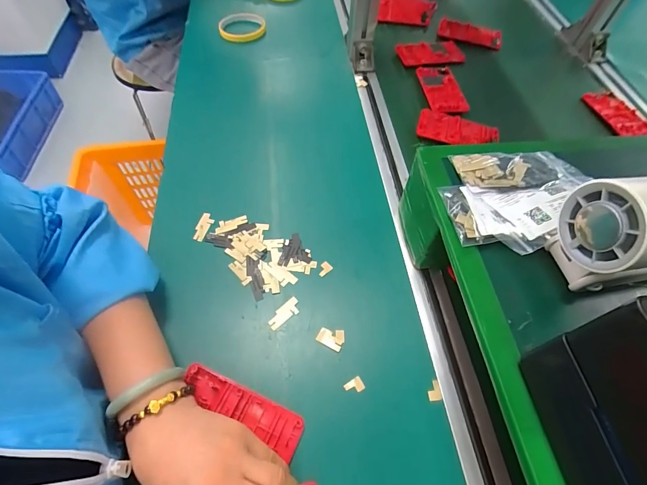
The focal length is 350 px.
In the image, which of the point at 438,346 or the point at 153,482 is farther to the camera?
the point at 438,346

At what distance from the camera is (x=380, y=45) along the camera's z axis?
0.60 meters

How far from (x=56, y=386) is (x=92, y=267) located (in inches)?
4.85

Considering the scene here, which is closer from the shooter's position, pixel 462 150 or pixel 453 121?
pixel 462 150

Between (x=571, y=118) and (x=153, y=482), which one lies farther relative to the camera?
(x=571, y=118)

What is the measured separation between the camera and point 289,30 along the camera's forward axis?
800 mm

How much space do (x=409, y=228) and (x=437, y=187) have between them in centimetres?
8.1

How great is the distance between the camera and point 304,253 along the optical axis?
1.350ft

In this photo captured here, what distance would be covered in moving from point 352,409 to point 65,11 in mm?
2417

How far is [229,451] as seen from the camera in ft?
0.82

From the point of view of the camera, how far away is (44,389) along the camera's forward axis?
0.21m

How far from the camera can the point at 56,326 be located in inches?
10.20

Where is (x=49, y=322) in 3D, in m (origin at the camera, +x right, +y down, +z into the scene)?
(-0.200, 0.058, 0.252)

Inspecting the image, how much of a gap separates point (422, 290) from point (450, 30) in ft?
1.76

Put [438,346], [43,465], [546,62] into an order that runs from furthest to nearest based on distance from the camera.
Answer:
1. [546,62]
2. [438,346]
3. [43,465]

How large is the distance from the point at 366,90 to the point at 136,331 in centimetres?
49.9

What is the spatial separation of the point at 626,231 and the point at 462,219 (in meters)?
0.11

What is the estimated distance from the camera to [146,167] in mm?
1028

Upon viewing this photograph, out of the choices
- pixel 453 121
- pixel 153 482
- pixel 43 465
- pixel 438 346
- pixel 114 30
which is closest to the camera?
pixel 43 465

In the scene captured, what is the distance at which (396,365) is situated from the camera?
90.2cm

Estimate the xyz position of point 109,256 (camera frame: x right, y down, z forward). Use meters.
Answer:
(-0.205, 0.014, 0.332)

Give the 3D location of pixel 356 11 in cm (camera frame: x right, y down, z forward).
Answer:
(5.3, -36.6, 54.8)

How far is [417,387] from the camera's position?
86.5 centimetres
